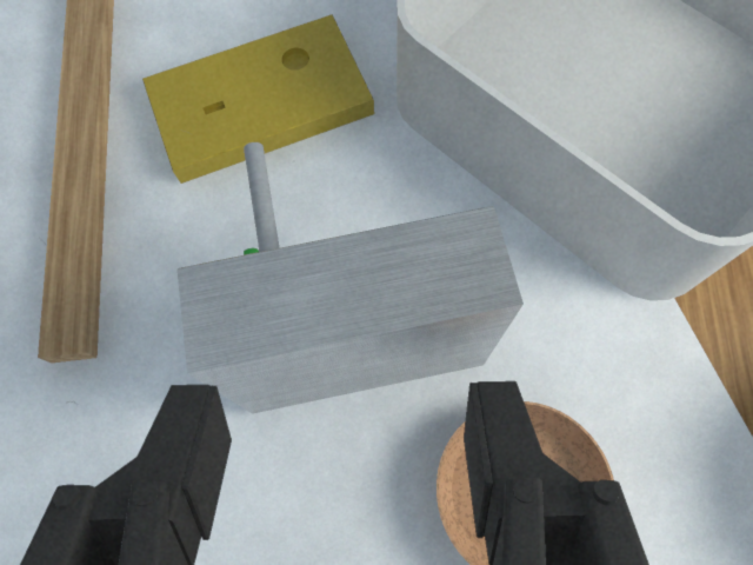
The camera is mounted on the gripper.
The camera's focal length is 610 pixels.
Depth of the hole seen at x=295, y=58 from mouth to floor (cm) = 0.4
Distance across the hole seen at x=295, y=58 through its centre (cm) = 1.4
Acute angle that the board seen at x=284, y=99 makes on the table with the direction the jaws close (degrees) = 22
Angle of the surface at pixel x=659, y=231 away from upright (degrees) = 0
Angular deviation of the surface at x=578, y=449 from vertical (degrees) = 31
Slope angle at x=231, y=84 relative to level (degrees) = 0
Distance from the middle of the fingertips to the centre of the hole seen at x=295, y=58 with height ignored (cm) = 19.5
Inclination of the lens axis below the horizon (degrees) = 70
